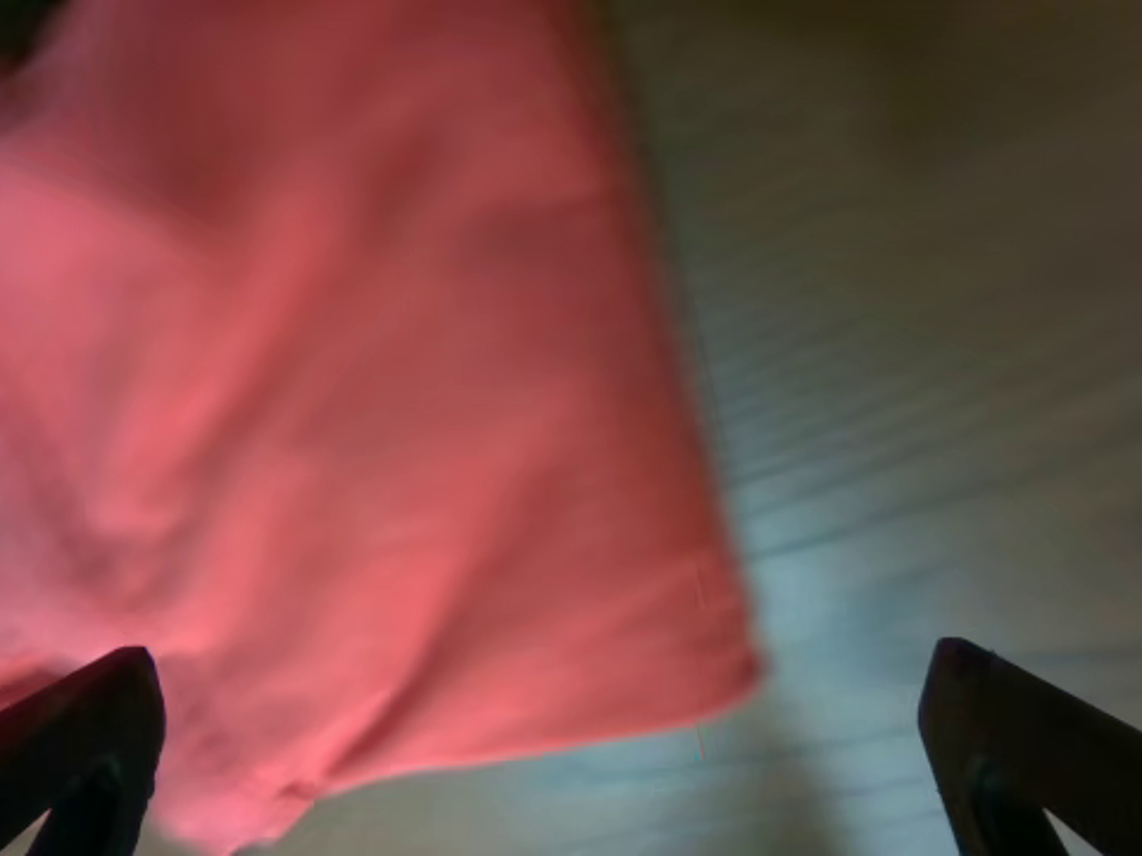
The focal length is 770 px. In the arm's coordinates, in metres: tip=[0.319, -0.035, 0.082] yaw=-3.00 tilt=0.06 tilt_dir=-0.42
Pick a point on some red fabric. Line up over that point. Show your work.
Red fabric: pixel (239, 412)
Where the gripper would land: (558, 419)
Error right in the picture ~ -0.078 m
Error up in the picture ~ -0.001 m
Picture right, in the arm's axes = (cos(yaw), sin(yaw)) = (cos(-3.00), sin(-3.00)) = (-0.990, -0.141)
Picture up, in the arm's axes = (-sin(yaw), cos(yaw)) = (0.141, -0.990)
Move = error right * picture right + error up * picture up = -0.078 * (-0.990, -0.141) + (-0.001) * (0.141, -0.990) = (0.077, 0.012) m
Goal = tip + move = (0.319, -0.035) + (0.077, 0.012) = (0.396, -0.023) m
Distance to move = sqrt(0.077**2 + 0.012**2) = 0.078 m
Lined up to begin with (within 0.02 m)? 0.078 >= 0.02, so no
